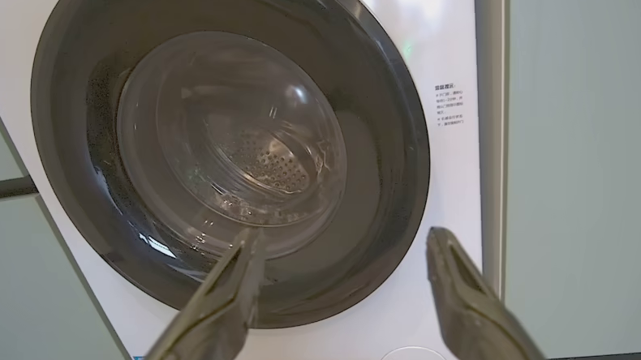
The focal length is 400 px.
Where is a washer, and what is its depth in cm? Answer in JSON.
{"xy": [215, 27], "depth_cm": 44.6}
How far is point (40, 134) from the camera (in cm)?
49.1
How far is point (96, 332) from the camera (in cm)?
69.7
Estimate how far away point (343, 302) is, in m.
0.544
